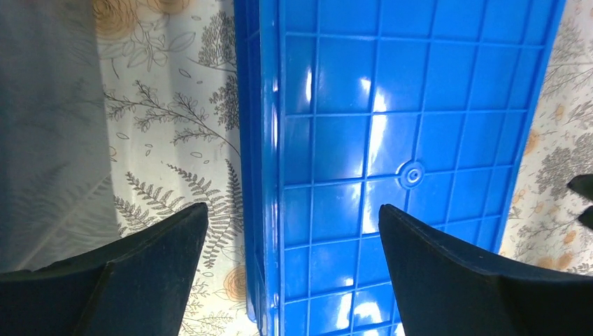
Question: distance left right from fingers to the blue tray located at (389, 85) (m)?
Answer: 0.053 metres to the right

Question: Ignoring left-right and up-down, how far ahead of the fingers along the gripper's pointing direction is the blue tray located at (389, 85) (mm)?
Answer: 62 millimetres

